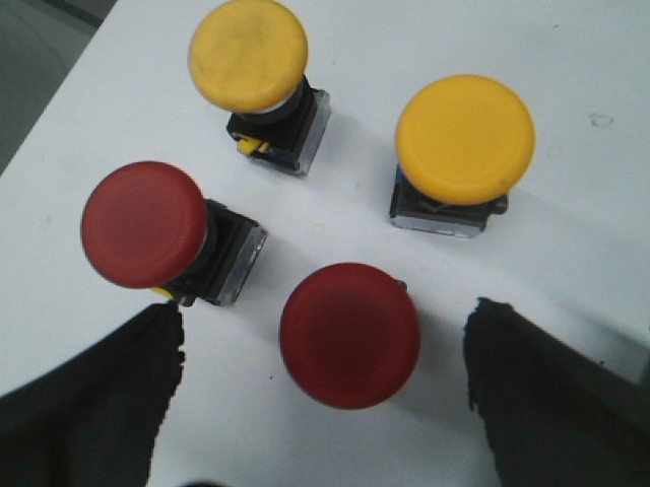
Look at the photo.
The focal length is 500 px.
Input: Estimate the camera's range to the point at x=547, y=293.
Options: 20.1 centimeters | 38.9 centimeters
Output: 20.1 centimeters
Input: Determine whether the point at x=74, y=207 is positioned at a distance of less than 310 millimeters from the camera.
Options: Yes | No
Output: Yes
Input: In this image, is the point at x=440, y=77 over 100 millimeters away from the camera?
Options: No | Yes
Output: Yes
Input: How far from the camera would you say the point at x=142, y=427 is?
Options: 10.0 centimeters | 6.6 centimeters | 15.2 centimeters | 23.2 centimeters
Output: 10.0 centimeters
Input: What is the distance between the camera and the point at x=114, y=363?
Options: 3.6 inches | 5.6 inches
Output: 3.6 inches
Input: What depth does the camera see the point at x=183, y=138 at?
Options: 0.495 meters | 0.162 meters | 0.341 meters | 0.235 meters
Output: 0.235 meters
